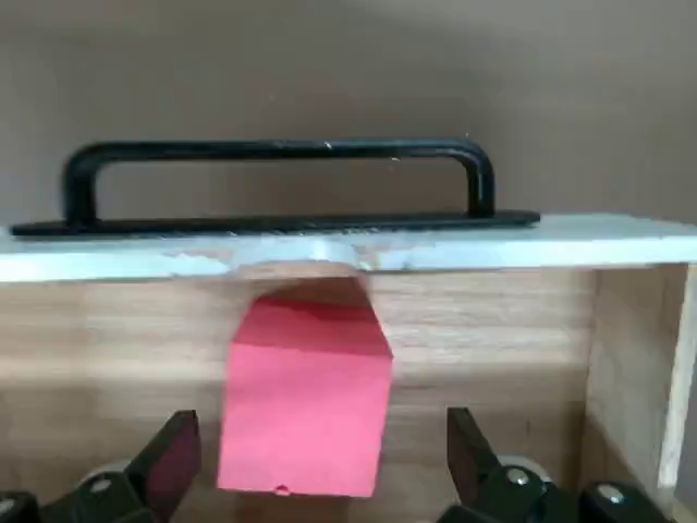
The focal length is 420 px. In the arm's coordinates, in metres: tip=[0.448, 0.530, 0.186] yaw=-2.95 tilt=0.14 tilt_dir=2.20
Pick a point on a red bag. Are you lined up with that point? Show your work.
Red bag: pixel (305, 398)
Where the gripper would land: (326, 411)
Offset right in the picture ~ -0.007 m
Offset up in the picture ~ 0.011 m
Picture right, in the arm's axes = (cos(yaw), sin(yaw)) = (cos(-2.95), sin(-2.95)) = (-0.982, -0.190)
Picture up, in the arm's axes = (-sin(yaw), cos(yaw)) = (0.190, -0.982)
Move = offset right * picture right + offset up * picture up = -0.007 * (-0.982, -0.190) + 0.011 * (0.190, -0.982) = (0.009, -0.009) m
Goal = tip + move = (0.448, 0.530) + (0.009, -0.009) = (0.457, 0.521) m
Length of the move = sqrt(0.009**2 + (-0.009)**2) = 0.013 m
Lined up (within 0.02 m)? 0.013 < 0.02, so yes
